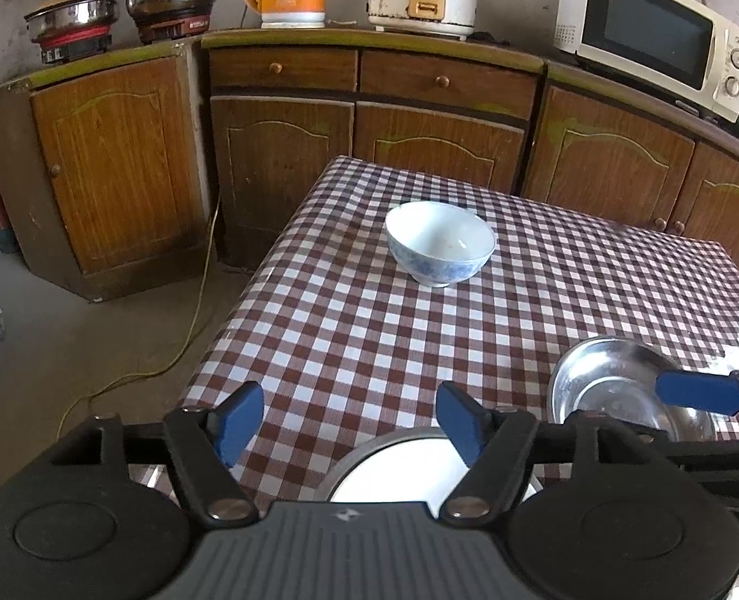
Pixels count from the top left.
Q1. In terms of depth, which comes first from the camera: the checked table near <353, 339> or point <333, 14>?
A1. The checked table near <353, 339>, by the look of it.

Q2. For this image, determine the depth of the shiny steel dish near <607, 377>. In cm, please.
A2. That's 37 centimetres.

Q3. What's the z-distance of point <125, 276> from the camera? In cm, please.
A3. Estimated at 100 centimetres.

Q4. Tell me if point <368, 254> is nearer to the camera than 40 centimetres.
A4. no

Q5. How far does the checked table near <353, 339> sit from the shiny steel dish near <607, 377>? In cm, please.
A5. 28 centimetres or so.

Q6. How far away does point <118, 473> sit from the point where this was shot? In cm, please.
A6. It's about 6 centimetres away.

Q7. Tell me if point <526, 513> is nearer to the camera than 14 centimetres.
A7. yes

Q8. How much more depth does point <404, 488> have than point <200, 445>? In cm, please.
A8. by 17 centimetres

